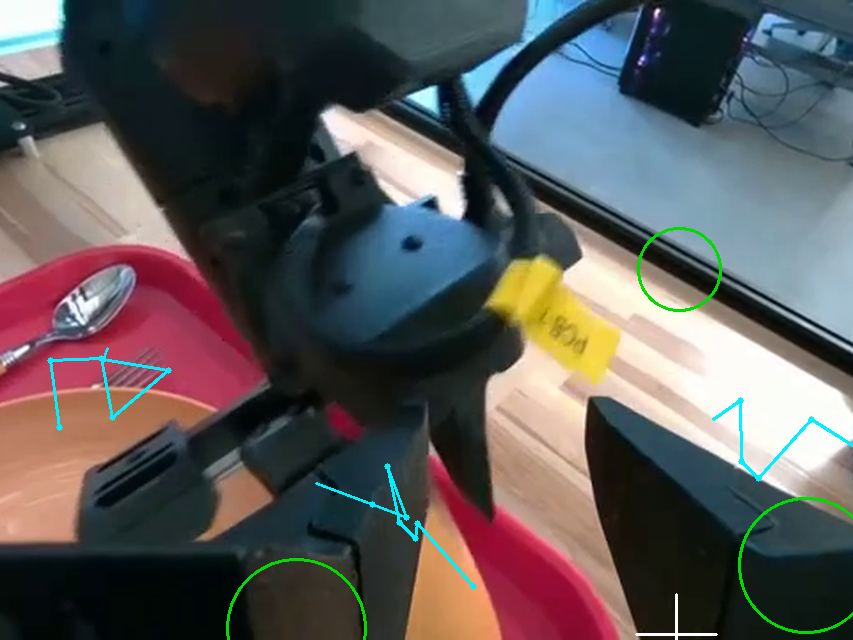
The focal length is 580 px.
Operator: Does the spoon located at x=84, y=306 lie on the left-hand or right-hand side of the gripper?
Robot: left
